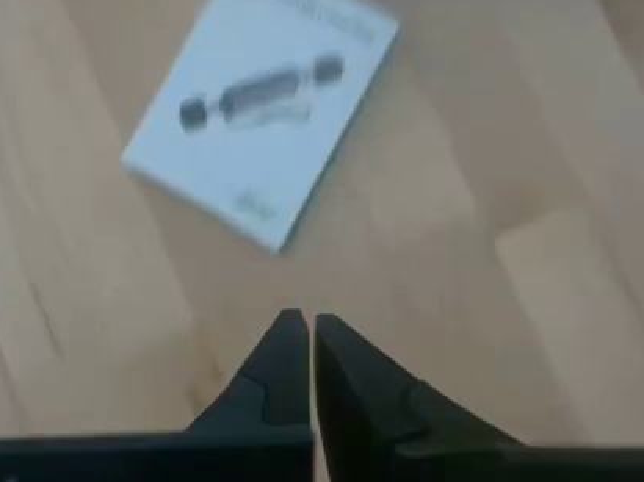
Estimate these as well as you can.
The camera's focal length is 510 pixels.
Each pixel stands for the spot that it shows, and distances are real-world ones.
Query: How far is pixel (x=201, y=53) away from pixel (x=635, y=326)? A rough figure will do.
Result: Looks like 236 mm.
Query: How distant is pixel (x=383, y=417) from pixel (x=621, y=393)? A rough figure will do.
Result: The distance is about 224 mm.
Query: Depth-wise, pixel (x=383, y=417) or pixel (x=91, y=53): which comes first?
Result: That would be pixel (x=383, y=417).
